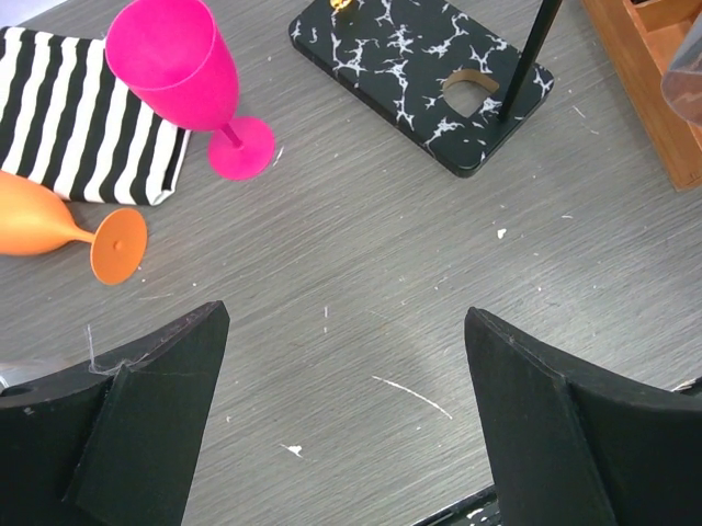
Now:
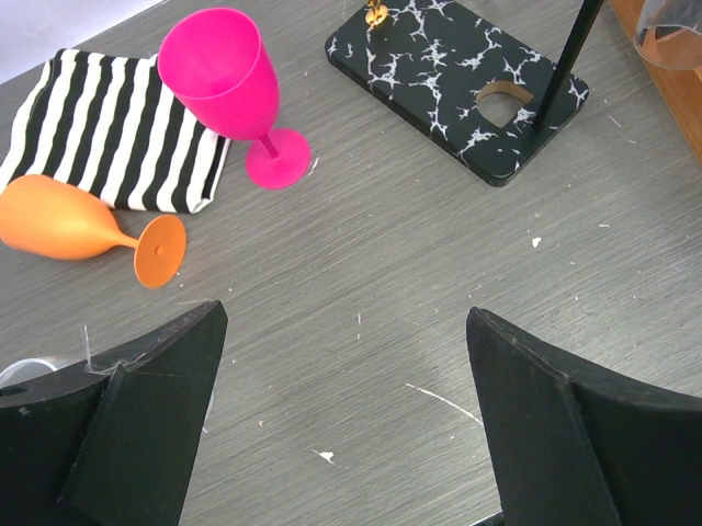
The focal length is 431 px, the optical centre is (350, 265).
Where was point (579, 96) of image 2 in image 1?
[544, 86]
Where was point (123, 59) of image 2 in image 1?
[74, 40]
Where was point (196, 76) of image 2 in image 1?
[150, 63]
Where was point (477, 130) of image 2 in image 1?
[443, 120]
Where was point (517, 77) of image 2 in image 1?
[483, 65]
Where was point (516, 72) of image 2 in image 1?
[482, 61]
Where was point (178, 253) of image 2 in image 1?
[138, 247]
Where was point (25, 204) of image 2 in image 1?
out of view
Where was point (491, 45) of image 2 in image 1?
[458, 32]
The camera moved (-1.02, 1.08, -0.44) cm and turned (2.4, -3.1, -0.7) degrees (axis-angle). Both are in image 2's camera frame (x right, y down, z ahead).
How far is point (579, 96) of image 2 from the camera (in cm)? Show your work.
Match in image 1: (544, 86)
Lens distortion: small
Without the rotation = (544, 86) rotated by (-2.4, 3.1, 0.7) degrees = (571, 105)
Parallax in y = 105 − 96 = 9 px, too small to triangulate
Estimated depth ≈ 42.1 cm
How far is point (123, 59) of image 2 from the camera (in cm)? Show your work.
Match in image 1: (74, 40)
Lens distortion: small
Without the rotation = (74, 40) rotated by (-2.4, 3.1, 0.7) degrees = (113, 66)
Parallax in x = 113 − 123 = -10 px
Pixels from centre = 113 − 350 = -237 px
Depth = (focal length × move right − pixels from centre × move ahead) ÷ parallax = (431 × (-1.02) − (-237) × (-0.44)) ÷ (-10) = (-439.62 − 104.28) ÷ (-10) = -543.9 ÷ (-10) = 54.4 cm
